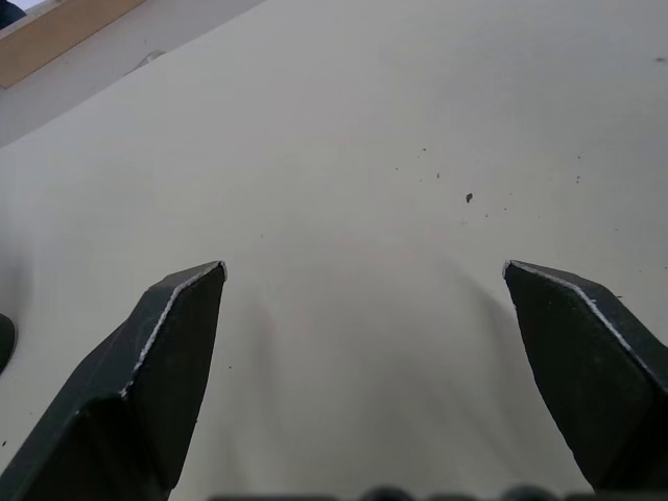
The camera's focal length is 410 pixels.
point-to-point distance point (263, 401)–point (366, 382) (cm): 3.1
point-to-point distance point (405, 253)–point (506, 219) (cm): 3.6
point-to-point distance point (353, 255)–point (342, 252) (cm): 0.5
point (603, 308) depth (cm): 7.0
